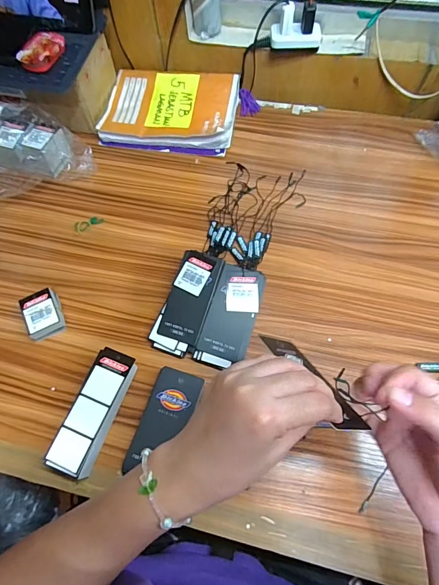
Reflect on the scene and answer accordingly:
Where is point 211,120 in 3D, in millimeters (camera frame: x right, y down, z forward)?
(-13, -269, 576)

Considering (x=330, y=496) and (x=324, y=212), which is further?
(x=324, y=212)

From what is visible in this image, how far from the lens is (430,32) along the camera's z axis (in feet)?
1.778

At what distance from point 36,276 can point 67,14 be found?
36.6cm

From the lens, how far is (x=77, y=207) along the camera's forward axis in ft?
1.742

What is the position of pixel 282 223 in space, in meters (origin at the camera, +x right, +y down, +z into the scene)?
(0.087, -0.094, 0.505)

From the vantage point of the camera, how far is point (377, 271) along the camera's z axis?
466mm

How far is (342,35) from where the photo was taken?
56.5 cm

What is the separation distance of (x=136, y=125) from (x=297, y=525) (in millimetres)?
572

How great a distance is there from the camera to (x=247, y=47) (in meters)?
0.561

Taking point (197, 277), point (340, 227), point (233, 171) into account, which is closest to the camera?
point (197, 277)

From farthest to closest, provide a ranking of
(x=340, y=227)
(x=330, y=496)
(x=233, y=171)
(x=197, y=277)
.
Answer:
1. (x=233, y=171)
2. (x=340, y=227)
3. (x=197, y=277)
4. (x=330, y=496)

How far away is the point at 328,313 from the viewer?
448 mm

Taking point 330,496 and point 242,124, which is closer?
point 330,496

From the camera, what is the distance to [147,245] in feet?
1.637

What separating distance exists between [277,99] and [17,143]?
41.0 cm

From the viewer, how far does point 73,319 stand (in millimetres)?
456

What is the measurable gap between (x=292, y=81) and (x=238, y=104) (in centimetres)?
9.2

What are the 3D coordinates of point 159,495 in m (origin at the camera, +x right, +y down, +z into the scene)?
(-0.040, 0.135, 0.243)

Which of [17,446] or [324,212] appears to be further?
[324,212]

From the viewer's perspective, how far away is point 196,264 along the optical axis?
44.6cm

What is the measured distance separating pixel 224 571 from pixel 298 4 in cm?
72.6

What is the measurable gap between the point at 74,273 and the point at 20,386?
0.153m
